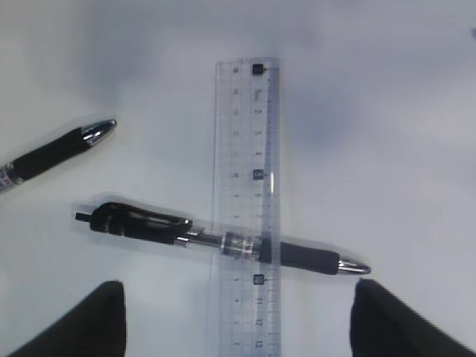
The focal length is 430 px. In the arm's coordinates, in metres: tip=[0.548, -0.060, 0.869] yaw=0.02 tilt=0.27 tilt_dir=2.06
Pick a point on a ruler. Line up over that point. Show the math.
Ruler: at (245, 182)
Going straight down, the gripper lands at: (258, 236)
Offset right in the picture ≈ -0.007 m
Offset up in the picture ≈ 0.026 m
Picture right, in the arm's axes = (cos(yaw), sin(yaw)) = (cos(0.02), sin(0.02)) = (1.000, 0.020)
Picture up, in the arm's axes = (-sin(yaw), cos(yaw)) = (-0.020, 1.000)
Move = offset right * picture right + offset up * picture up = -0.007 * (1.000, 0.020) + 0.026 * (-0.020, 1.000) = (-0.008, 0.026) m
Target = tip + move = (0.548, -0.060) + (-0.008, 0.026) = (0.540, -0.034) m
Distance to move = sqrt((-0.008)^2 + 0.026^2) = 0.027 m
Lined up before moving (within 0.02 m)? 0.027 >= 0.02, so no
